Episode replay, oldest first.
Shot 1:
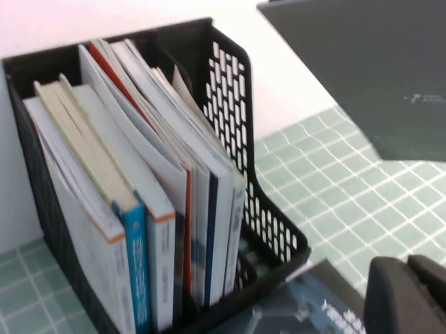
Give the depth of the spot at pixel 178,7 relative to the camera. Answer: 56.5 centimetres
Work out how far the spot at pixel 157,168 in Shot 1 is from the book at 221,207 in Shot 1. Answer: 6.1 centimetres
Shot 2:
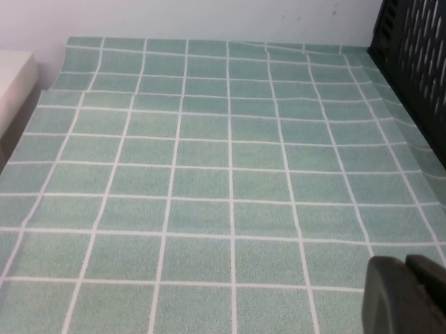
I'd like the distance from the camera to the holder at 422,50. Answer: 45.4 centimetres
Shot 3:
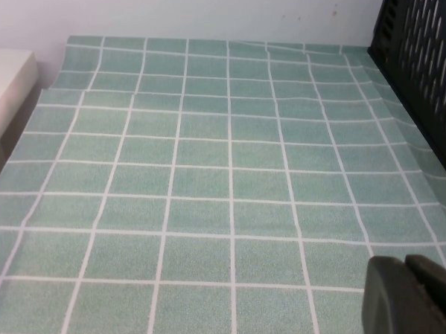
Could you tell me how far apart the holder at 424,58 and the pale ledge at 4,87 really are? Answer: 43.8 centimetres
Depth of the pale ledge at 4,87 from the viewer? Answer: 49.9 centimetres
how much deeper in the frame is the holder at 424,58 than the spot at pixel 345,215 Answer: 10.0 centimetres
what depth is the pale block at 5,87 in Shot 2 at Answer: 50.1 centimetres
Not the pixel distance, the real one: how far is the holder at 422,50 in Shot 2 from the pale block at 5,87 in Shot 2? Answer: 43.8 centimetres
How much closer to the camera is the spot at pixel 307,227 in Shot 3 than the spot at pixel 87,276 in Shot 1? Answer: 12.6 centimetres
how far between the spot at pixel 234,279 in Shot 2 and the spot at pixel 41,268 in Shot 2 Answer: 12.7 centimetres
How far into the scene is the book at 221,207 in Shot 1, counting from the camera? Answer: 36.8 centimetres
